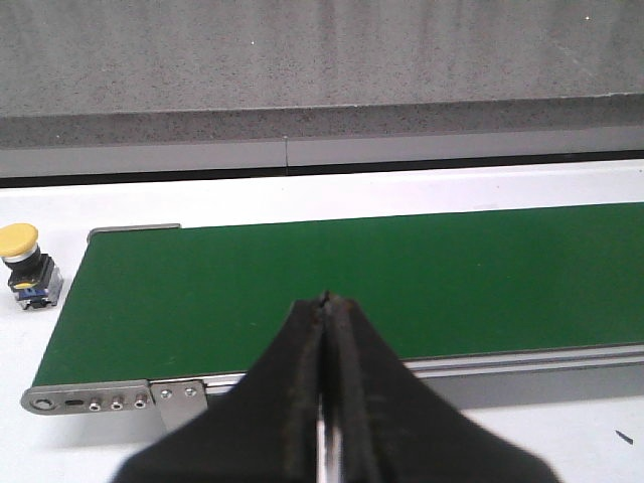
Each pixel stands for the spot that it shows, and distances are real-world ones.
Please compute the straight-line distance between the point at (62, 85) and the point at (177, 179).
16.8 cm.
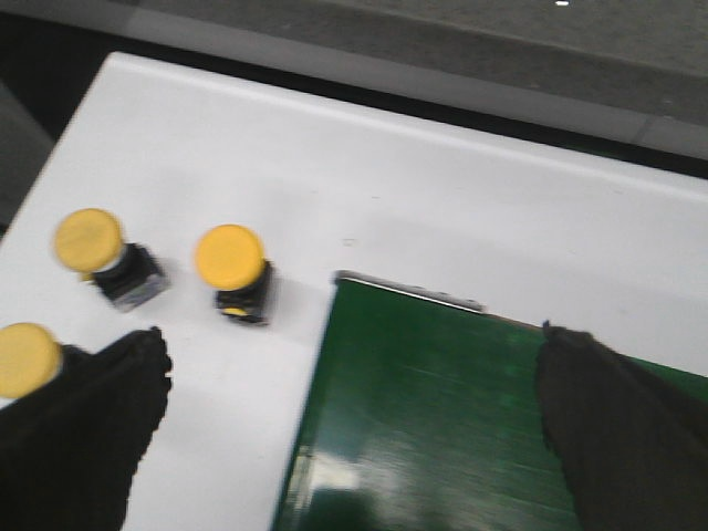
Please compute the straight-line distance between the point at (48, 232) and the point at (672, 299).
41.7 cm.
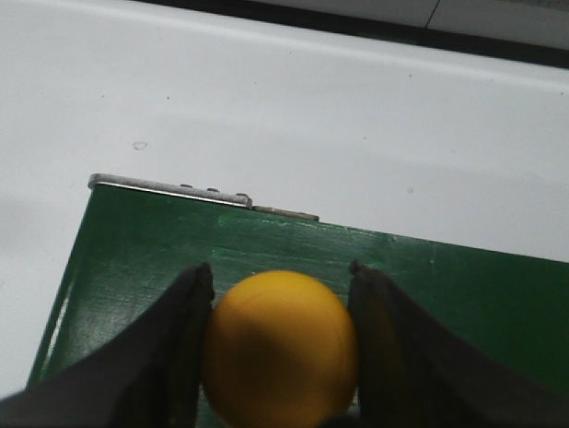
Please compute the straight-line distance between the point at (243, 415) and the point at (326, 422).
3.4 cm.
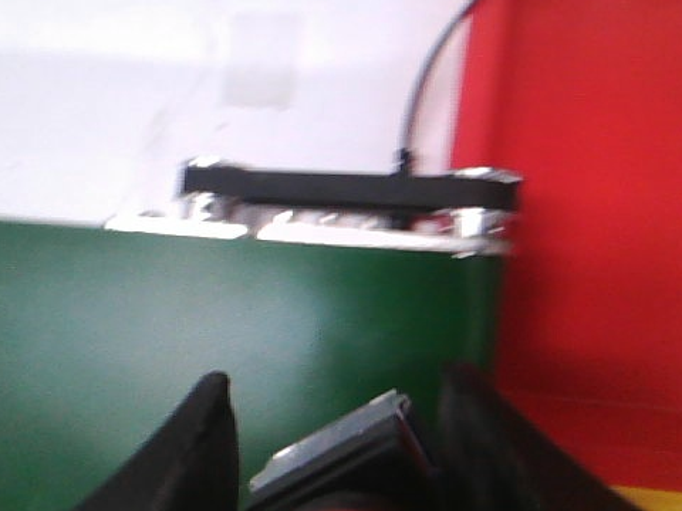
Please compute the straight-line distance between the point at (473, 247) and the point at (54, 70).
19.9 cm.
